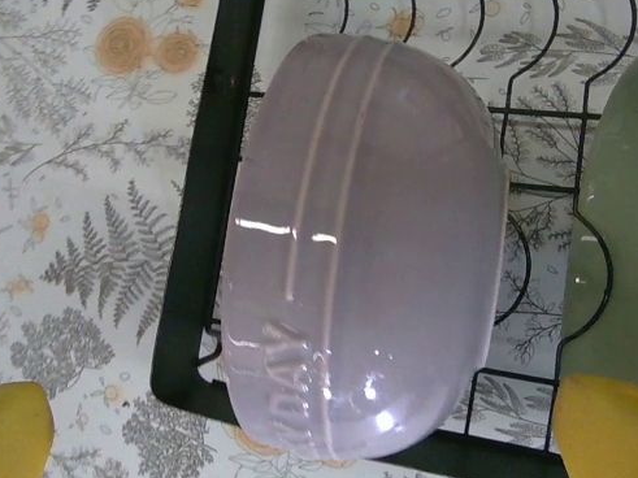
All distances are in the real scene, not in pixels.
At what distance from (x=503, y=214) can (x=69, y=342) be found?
0.926 ft

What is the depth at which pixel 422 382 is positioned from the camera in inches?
5.33

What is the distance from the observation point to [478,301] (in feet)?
0.448

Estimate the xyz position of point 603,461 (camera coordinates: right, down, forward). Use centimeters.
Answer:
(4.6, 3.6, 8.5)

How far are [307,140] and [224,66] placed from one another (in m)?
0.138

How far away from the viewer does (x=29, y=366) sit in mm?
323

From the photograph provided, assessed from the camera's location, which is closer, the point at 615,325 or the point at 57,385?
the point at 615,325

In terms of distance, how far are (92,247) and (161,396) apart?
137mm

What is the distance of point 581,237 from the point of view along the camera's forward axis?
9.88 inches

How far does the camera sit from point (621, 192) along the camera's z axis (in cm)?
22.3

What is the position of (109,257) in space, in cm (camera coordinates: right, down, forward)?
(-13.3, 1.2, 31.7)

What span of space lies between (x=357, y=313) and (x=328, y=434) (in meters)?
0.038

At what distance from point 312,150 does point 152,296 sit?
21.6 cm

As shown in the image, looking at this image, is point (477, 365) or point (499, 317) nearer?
point (477, 365)

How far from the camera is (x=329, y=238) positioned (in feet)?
0.400

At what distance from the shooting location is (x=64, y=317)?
320 millimetres

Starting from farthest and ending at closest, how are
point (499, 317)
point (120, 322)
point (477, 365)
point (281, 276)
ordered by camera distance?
point (120, 322), point (499, 317), point (477, 365), point (281, 276)

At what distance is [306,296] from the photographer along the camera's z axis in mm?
123

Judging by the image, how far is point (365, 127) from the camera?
0.423 ft

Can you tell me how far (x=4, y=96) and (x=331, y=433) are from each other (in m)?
0.338

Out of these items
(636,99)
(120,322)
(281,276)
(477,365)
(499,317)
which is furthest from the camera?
(120,322)

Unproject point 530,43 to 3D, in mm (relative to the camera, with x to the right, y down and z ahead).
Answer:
(115, -107, 274)

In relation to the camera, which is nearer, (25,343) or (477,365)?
(477,365)
